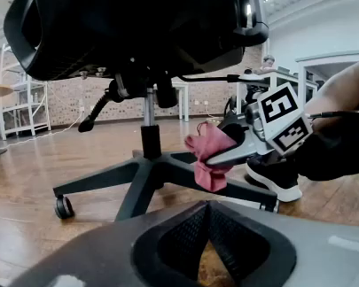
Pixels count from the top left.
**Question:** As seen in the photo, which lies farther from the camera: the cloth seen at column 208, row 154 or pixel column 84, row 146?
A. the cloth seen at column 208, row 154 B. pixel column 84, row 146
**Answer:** B

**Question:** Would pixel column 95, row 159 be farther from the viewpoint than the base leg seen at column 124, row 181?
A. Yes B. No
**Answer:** A

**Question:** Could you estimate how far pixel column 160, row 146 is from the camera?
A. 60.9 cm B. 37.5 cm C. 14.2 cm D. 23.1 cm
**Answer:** B

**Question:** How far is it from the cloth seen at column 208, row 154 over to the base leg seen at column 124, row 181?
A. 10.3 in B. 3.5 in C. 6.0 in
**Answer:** A

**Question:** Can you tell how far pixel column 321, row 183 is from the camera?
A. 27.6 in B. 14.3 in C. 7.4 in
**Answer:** B

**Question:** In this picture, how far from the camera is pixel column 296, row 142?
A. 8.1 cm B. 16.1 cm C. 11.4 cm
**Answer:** B

